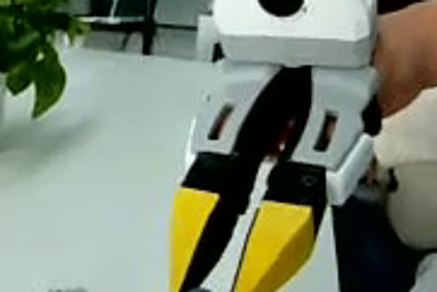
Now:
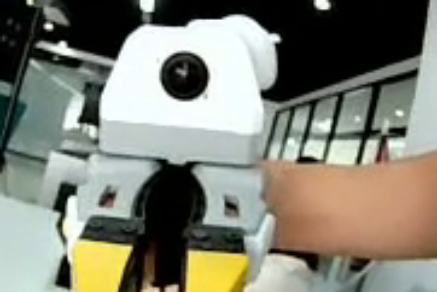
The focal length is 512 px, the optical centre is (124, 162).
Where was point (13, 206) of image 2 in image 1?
[170, 63]
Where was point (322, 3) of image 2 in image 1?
out of view
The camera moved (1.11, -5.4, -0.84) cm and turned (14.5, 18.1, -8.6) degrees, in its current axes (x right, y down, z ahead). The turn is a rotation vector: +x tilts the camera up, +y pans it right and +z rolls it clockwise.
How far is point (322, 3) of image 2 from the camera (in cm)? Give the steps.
Same point in image 1: out of view, so can't triangulate
Estimated depth ≈ 415.2 cm
